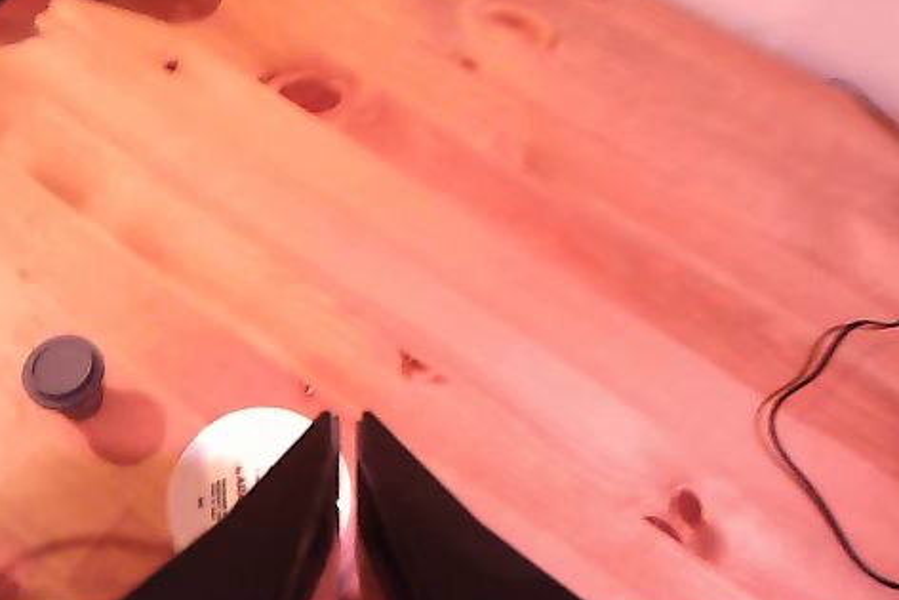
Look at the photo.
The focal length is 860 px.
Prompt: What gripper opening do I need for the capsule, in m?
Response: About 0.036 m

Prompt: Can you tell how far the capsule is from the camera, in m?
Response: About 0.399 m

